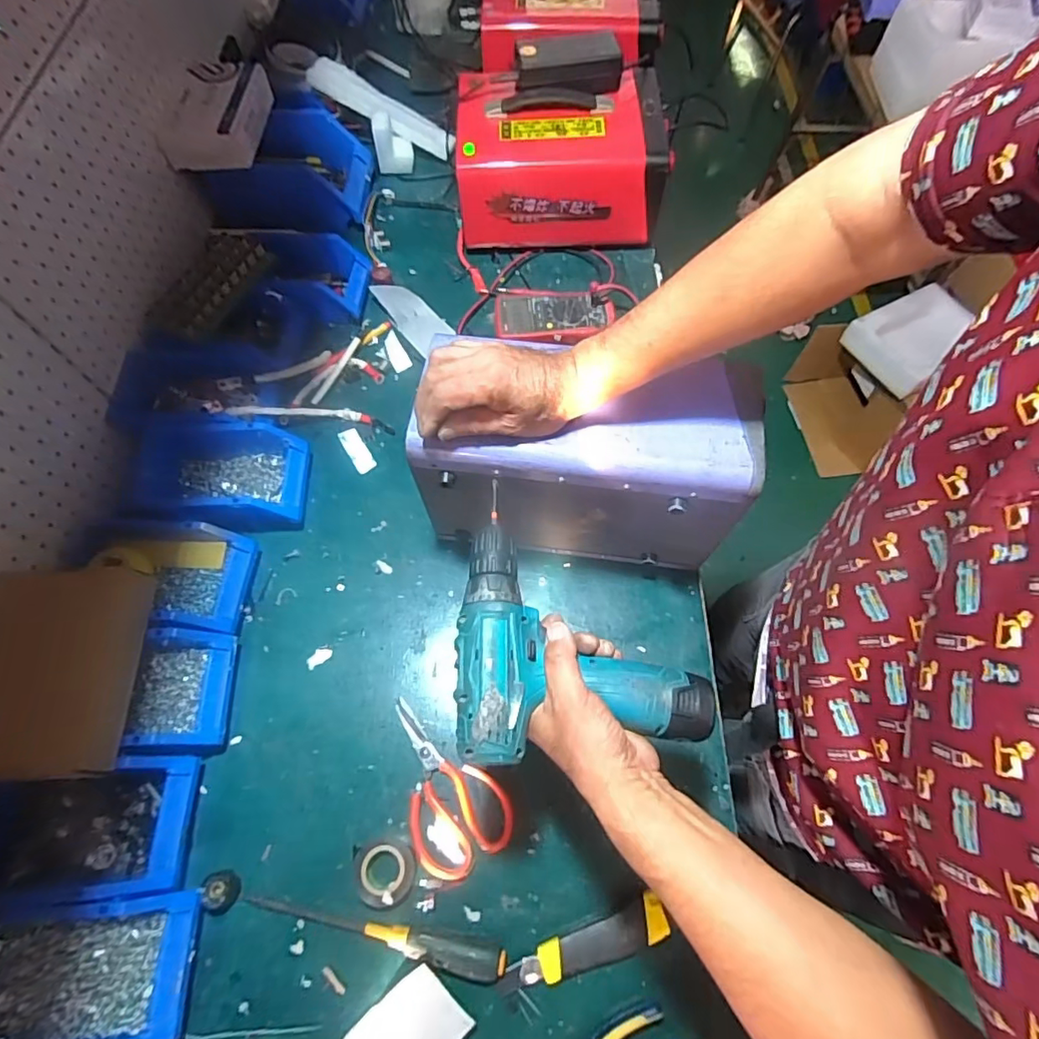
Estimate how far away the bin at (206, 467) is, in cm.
68.5
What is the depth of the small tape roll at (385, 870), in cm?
53.8
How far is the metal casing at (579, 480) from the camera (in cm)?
57.9
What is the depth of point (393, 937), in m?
0.503
